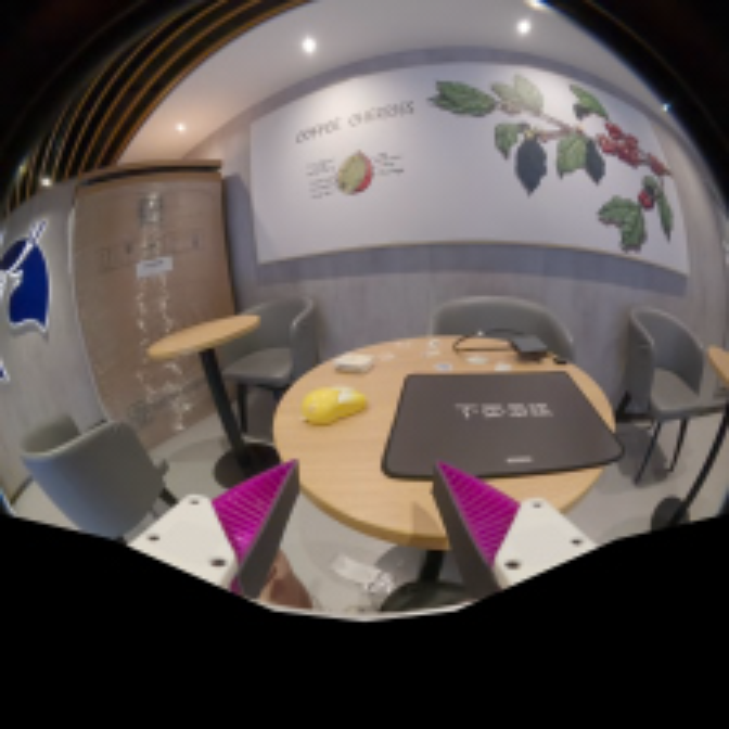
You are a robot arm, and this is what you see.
smaller round table visible = true
the white wall mural seen at column 467, row 154 distance to camera (mm) = 1086
round wooden table pixel = column 356, row 453
